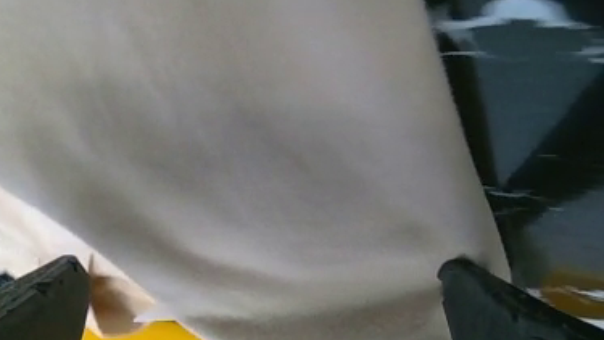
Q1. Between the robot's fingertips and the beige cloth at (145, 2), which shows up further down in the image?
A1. the robot's fingertips

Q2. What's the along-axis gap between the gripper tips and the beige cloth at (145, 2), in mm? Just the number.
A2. 8

